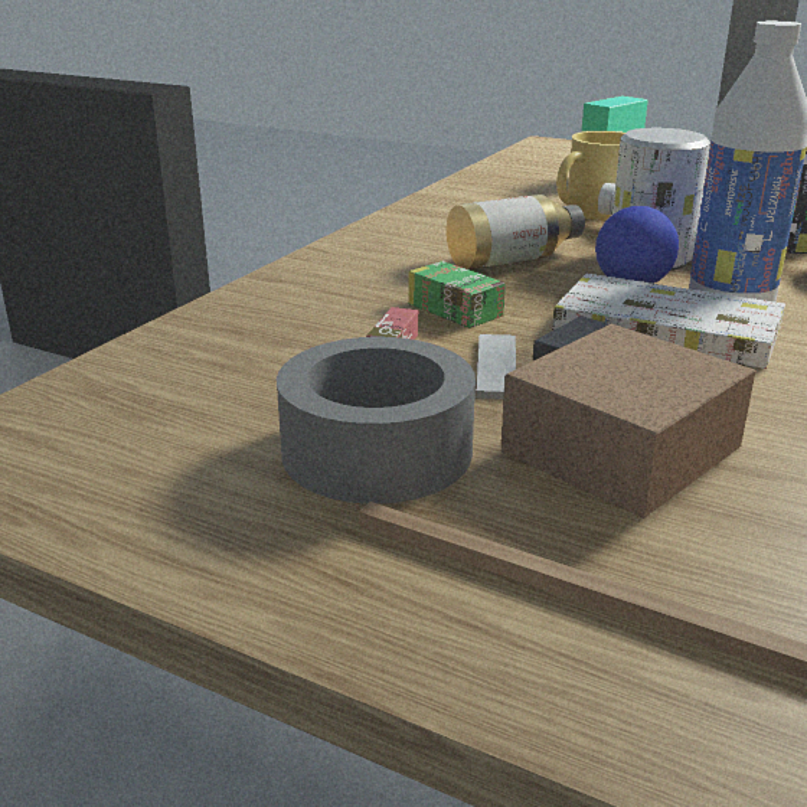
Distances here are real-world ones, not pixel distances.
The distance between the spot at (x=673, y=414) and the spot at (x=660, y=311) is 9in.
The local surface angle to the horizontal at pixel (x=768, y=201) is 90°.
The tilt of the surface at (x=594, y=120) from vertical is 0°.
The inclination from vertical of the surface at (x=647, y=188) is 0°.
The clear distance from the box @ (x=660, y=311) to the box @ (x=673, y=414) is 3in.
